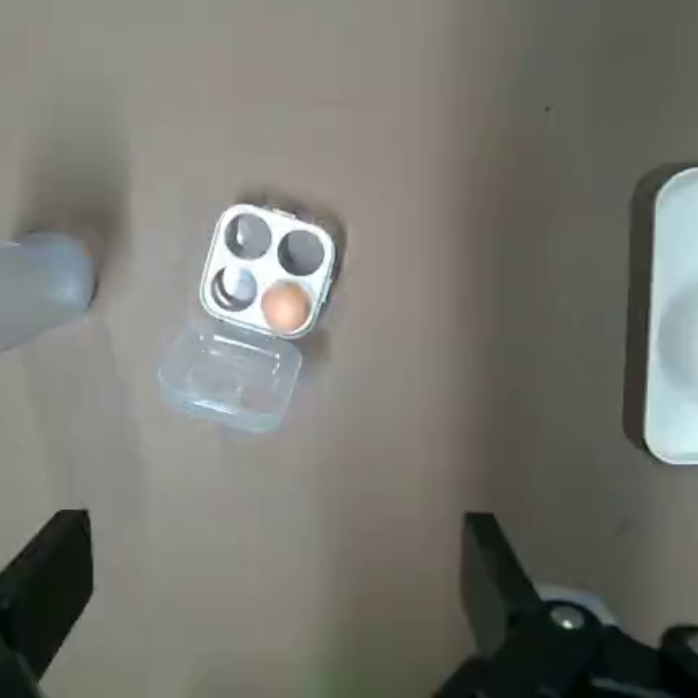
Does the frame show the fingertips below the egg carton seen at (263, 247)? Yes.
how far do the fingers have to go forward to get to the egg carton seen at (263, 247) 40.5 centimeters.
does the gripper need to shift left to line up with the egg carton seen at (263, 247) Yes.
